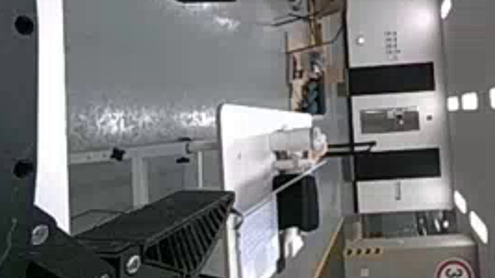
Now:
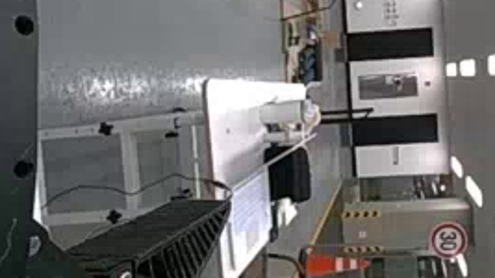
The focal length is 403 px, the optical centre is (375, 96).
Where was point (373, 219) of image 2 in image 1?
[375, 256]
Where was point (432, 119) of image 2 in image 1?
[434, 153]
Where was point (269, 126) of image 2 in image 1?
[278, 154]
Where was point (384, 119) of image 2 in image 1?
[386, 154]
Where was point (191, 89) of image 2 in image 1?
[198, 120]
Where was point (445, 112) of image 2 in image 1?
[448, 146]
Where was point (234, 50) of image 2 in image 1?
[240, 82]
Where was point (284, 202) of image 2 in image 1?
[291, 232]
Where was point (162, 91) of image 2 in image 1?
[170, 121]
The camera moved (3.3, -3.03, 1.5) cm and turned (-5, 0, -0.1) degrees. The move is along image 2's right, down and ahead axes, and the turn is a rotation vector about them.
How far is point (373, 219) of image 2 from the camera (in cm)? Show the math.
Same point in image 1: (375, 256)
Lens distortion: small
With the camera's turn undone = (375, 256) rotated by (5, 0, 0.1) degrees = (375, 217)
Shift in x = 375 - 373 = 2 px, too small to triangulate
Depth by eye ≈ 749.7 cm
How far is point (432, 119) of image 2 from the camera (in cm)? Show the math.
Same point in image 1: (434, 153)
Lens distortion: small
With the camera's turn undone = (434, 153) rotated by (5, 0, 0.1) degrees = (433, 118)
Shift in x = 433 - 432 = 1 px, too small to triangulate
Depth by eye ≈ 768.3 cm
